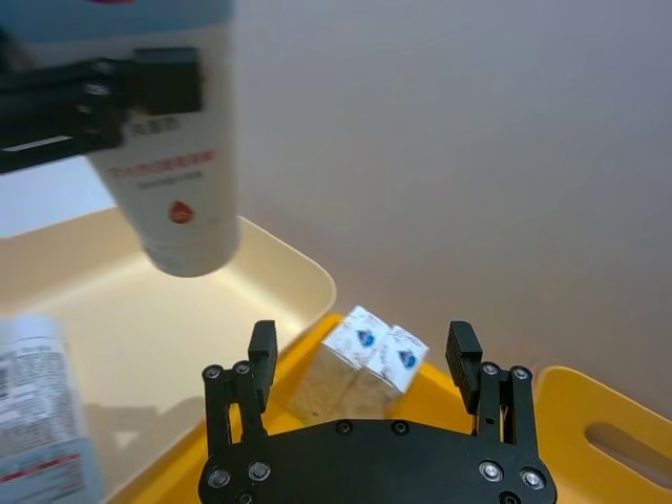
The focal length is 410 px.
Between the spot at pixel 637,189 and the spot at pixel 165,276, the lens is nearest to the spot at pixel 637,189.
The spot at pixel 114,76 has a depth from the camera of 11.2 centimetres.
The spot at pixel 62,124 has a depth from the camera of 10.5 centimetres.
In this photo, of the spot at pixel 203,95 and the spot at pixel 452,70, the more distant one is the spot at pixel 452,70.
As far as I can tell, the spot at pixel 632,113 is 26.9 centimetres from the camera.
